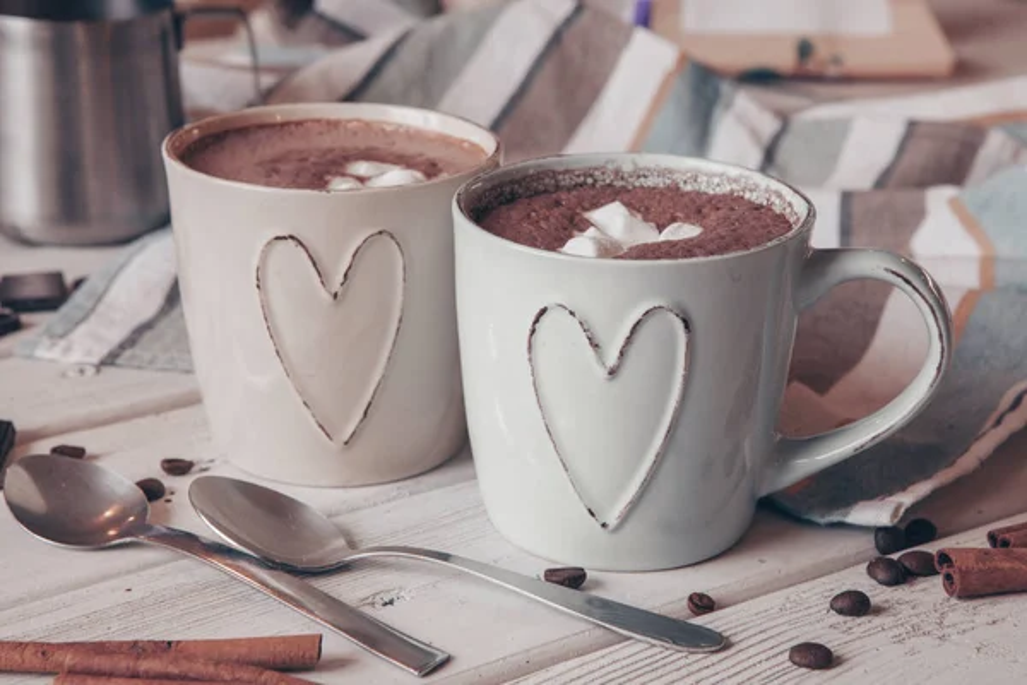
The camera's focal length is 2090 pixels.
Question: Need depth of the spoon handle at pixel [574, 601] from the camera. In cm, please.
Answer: About 48.2 centimetres from the camera.

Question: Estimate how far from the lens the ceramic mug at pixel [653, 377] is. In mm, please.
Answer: Roughly 477 millimetres from the viewpoint.

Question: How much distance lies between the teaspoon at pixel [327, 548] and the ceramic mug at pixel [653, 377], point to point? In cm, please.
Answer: Roughly 9.2 centimetres.

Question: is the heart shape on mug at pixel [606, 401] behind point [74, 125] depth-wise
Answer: nope

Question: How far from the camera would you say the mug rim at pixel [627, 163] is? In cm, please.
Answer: Looks like 53.7 centimetres.

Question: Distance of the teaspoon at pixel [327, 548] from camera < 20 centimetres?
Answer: nope

